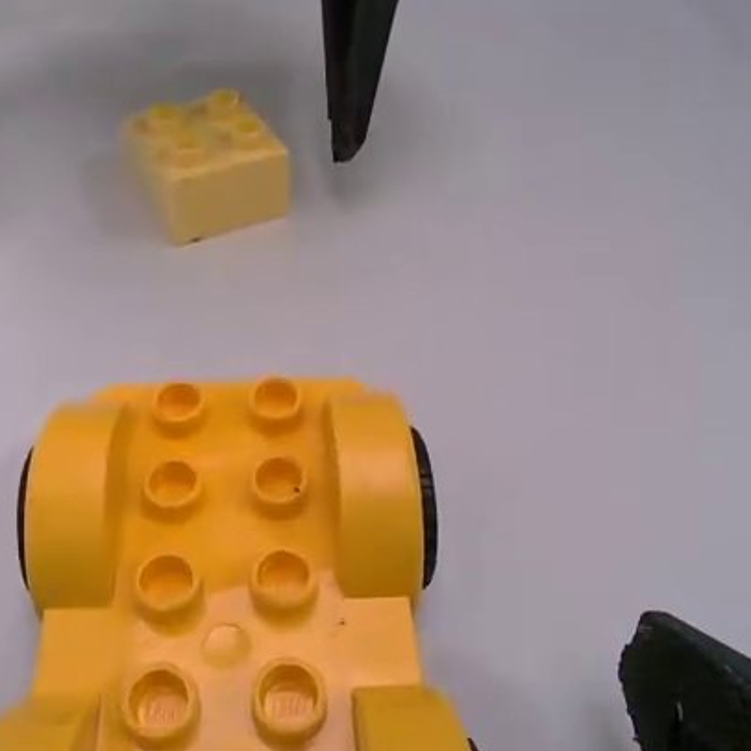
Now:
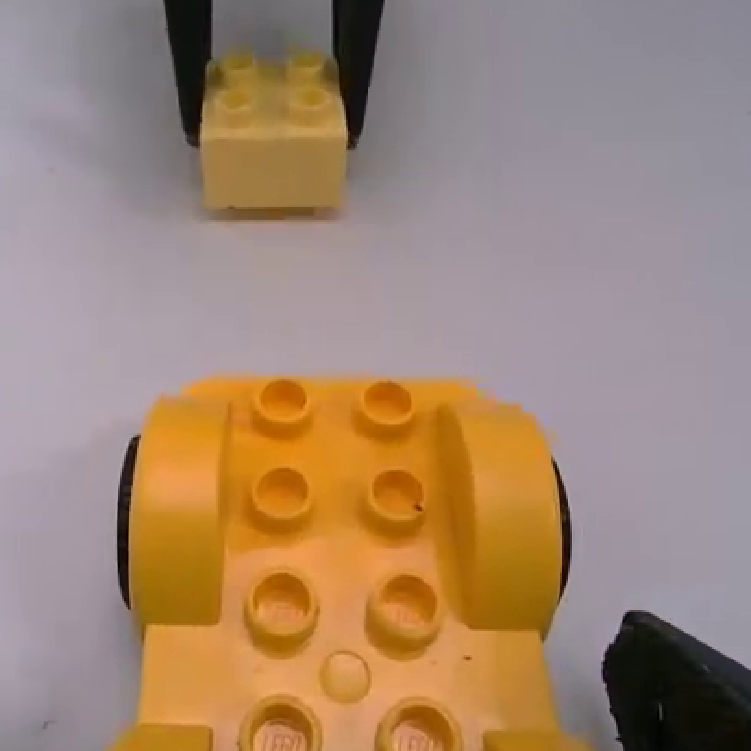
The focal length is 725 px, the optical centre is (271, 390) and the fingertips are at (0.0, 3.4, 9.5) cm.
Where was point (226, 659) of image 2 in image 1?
[117, 636]
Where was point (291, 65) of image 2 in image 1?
[212, 103]
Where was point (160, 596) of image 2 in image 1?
[54, 582]
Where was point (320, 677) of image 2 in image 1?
[203, 648]
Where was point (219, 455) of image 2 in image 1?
[108, 452]
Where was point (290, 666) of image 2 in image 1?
[176, 639]
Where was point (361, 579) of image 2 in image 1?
[243, 558]
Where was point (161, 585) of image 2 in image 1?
[55, 572]
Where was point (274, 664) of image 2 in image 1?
[161, 639]
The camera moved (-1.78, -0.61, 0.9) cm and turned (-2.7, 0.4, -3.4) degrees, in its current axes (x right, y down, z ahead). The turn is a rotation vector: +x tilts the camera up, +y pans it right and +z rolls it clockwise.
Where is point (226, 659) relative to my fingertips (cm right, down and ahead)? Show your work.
In image 1: (117, 636)
Lens distortion: small
With the camera's turn undone = (117, 636) rotated by (2.7, -0.4, 3.4) degrees = (101, 589)
Disparity in x = 101 - 226 = -125 px
Pixels from centre = 101 - 271 = -170 px
Depth = (focal length × move right - pixels from centre × move ahead) / disparity = (725 × (-1.78) - (-170) × 0.9) / (-125) = (-1290.5 - (-153)) / (-125) = -1137.5 / (-125) = 9.1 cm
Right of the camera = (x - centre x) × depth / focal length = (226 - 271) × 9.1 / 725 = -0.6 cm
Down from the camera = (y - centre y) × depth / focal length = (659 - 390) × 9.1 / 725 = 3.4 cm
From the fingertips = (right, down, depth) - fingertips = (-0.6, 3.4, 9.1) - (0.0, 3.4, 9.5) = (-0.6, 0.0, -0.4) cm
Is that point where the fingertips would close? yes
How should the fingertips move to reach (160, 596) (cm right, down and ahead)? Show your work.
In image 1: (54, 582)
Lens distortion: small
With the camera's turn undone = (54, 582) rotated by (2.7, -0.4, 3.4) degrees = (41, 533)
Disparity in x = 41 - 160 = -119 px
Pixels from centre = 41 - 271 = -230 px
Depth = (focal length × move right - pixels from centre × move ahead) / disparity = (725 × (-1.78) - (-230) × 0.9) / (-119) = (-1290.5 - (-207)) / (-119) = -1083.5 / (-119) = 9.1 cm
Right of the camera = (x - centre x) × depth / focal length = (160 - 271) × 9.1 / 725 = -1.4 cm
Down from the camera = (y - centre y) × depth / focal length = (596 - 390) × 9.1 / 725 = 2.6 cm
From the fingertips = (right, down, depth) - fingertips = (-1.4, 2.6, 9.1) - (0.0, 3.4, 9.5) = (-1.4, -0.8, -0.4) cm
Is that point where the fingertips would close? yes
